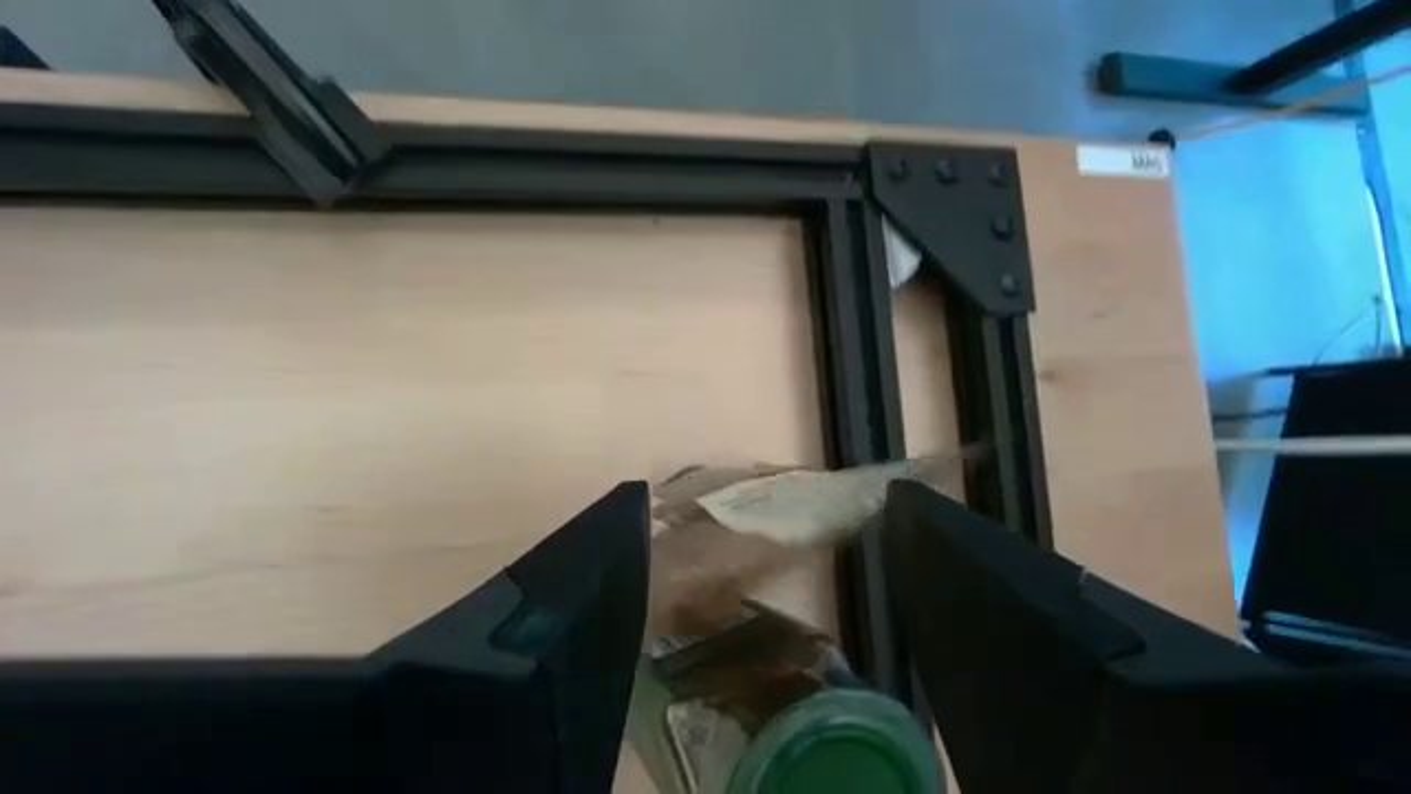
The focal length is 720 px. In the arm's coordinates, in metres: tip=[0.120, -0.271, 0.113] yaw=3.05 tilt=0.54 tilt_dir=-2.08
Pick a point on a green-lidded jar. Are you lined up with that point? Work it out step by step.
Green-lidded jar: pixel (821, 746)
Where the gripper would land: (645, 504)
Error right in the image ~ 0.016 m
Error up in the image ~ -0.042 m
Image right, in the arm's axes = (cos(yaw), sin(yaw)) = (cos(3.05), sin(3.05)) = (-0.996, 0.091)
Image up, in the arm's axes = (-sin(yaw), cos(yaw)) = (-0.091, -0.996)
Move = error right * image right + error up * image up = 0.016 * (-0.996, 0.091) + (-0.042) * (-0.091, -0.996) = (-0.012, 0.043) m
Goal = tip + move = (0.120, -0.271) + (-0.012, 0.043) = (0.108, -0.228) m
Distance to move = sqrt((-0.012)**2 + 0.043**2) = 0.045 m
Lined up (within 0.02 m)? 0.045 >= 0.02, so no
